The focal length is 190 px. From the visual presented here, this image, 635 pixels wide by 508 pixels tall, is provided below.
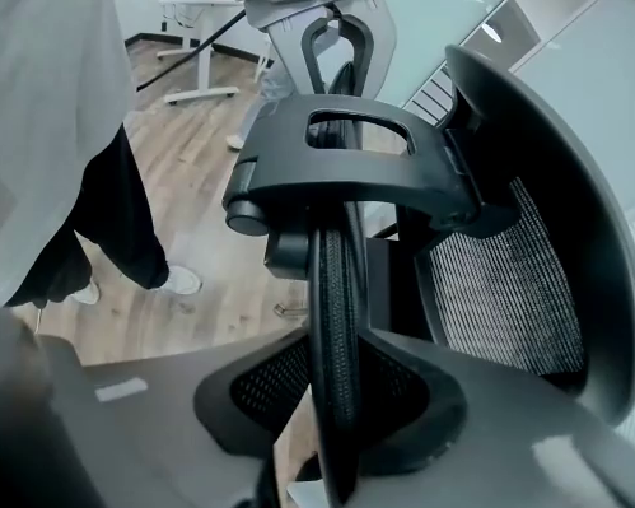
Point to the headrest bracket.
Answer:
(339, 177)

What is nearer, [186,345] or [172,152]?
[186,345]

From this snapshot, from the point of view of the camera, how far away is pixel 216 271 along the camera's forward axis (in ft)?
3.193

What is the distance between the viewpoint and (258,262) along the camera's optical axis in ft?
3.512

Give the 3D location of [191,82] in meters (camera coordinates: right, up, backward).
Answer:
(-1.238, 1.560, -1.243)

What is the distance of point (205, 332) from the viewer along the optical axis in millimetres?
864

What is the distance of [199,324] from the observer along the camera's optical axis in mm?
866

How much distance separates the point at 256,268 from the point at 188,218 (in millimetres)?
483

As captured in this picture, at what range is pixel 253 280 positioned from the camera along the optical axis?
103.2 centimetres

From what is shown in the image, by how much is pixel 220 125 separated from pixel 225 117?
10.7cm

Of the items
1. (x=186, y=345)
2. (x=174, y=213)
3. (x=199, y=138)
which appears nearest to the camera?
(x=186, y=345)

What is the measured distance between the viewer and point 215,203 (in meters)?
1.077

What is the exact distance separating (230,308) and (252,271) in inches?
8.86

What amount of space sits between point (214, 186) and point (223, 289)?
2.087ft

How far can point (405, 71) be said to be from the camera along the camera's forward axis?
4.774 ft

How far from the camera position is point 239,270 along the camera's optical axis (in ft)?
3.352

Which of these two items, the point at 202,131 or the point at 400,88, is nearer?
the point at 202,131

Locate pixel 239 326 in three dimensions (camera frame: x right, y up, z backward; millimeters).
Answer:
(-397, -371, -936)
